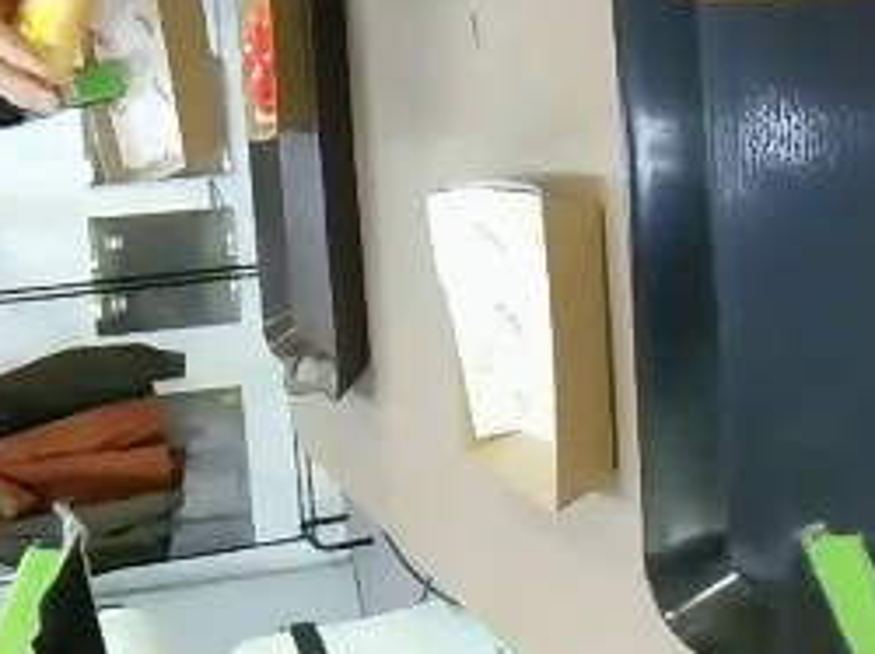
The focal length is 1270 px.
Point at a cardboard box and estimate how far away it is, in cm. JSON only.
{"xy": [554, 222], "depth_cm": 54.3}
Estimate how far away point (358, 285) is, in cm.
93.4
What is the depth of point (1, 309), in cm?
425.0
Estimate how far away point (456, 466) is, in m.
0.766
